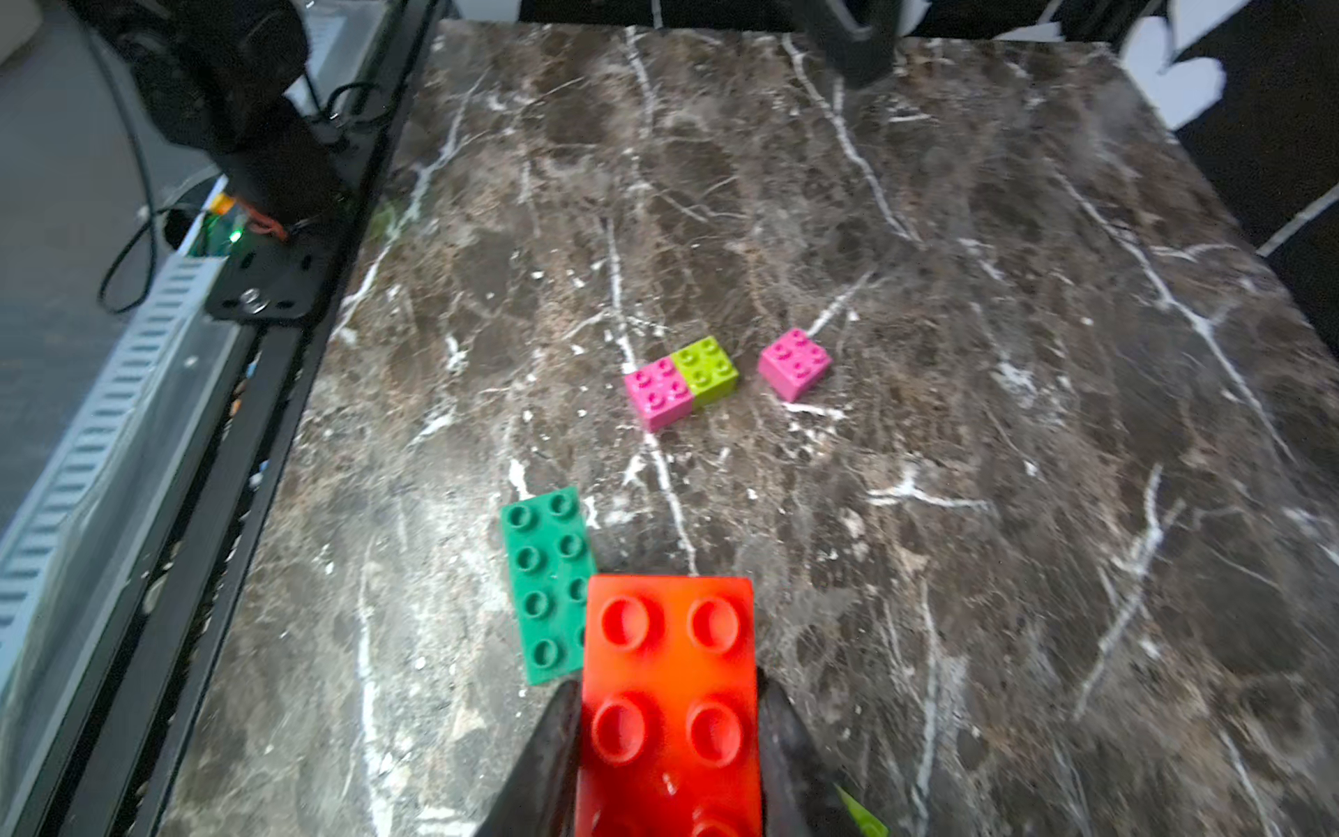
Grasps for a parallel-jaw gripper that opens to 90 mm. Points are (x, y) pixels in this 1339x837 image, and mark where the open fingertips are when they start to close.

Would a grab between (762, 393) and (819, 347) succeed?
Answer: Yes

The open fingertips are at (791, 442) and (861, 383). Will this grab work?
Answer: No

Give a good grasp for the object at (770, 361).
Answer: [[757, 327], [832, 413]]

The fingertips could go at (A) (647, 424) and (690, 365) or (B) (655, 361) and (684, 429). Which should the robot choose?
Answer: B

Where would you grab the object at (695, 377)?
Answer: [[660, 348], [703, 432]]

